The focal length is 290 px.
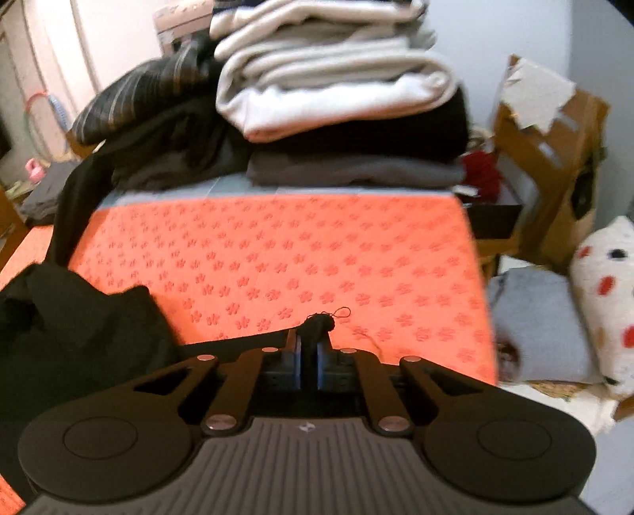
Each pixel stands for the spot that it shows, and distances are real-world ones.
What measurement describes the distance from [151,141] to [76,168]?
0.226 metres

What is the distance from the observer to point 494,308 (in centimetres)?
48.8

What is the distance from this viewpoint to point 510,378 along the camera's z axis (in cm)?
40.9

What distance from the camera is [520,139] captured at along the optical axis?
0.657m

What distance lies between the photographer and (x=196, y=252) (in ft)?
0.947

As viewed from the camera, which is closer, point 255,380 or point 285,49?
point 255,380

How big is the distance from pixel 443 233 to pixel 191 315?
240mm

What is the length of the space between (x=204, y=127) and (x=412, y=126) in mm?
232

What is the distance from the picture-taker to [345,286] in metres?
0.235

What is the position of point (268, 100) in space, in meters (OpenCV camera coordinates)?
(-0.041, -0.166, 0.265)

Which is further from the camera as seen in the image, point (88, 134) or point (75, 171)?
point (75, 171)

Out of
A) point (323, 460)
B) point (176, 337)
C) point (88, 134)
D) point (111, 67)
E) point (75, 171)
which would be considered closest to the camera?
point (323, 460)

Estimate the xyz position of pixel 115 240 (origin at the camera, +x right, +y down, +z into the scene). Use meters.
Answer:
(-0.255, -0.031, 0.330)

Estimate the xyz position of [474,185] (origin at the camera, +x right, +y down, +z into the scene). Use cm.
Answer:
(43.6, -20.5, 66.9)

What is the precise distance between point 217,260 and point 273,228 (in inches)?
2.54

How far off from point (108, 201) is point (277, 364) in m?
0.489

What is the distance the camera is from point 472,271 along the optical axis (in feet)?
0.736

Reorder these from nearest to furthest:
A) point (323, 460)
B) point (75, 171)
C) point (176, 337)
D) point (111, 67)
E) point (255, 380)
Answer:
point (323, 460)
point (255, 380)
point (176, 337)
point (75, 171)
point (111, 67)

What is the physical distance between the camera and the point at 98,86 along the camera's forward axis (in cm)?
89.0

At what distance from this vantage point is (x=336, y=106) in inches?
9.72

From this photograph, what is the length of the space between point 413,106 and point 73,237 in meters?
0.475

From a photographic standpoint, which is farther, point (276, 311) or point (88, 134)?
point (88, 134)

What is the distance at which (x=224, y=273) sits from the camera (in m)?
0.262
